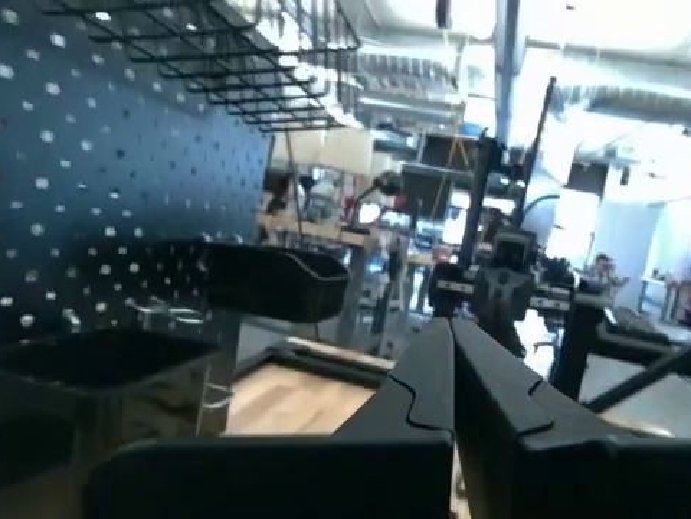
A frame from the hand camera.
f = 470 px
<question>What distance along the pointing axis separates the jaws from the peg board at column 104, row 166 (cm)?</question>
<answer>19.5 cm.</answer>
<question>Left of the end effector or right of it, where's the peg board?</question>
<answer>Left.</answer>
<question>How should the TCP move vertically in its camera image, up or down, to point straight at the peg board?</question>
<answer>Up.</answer>
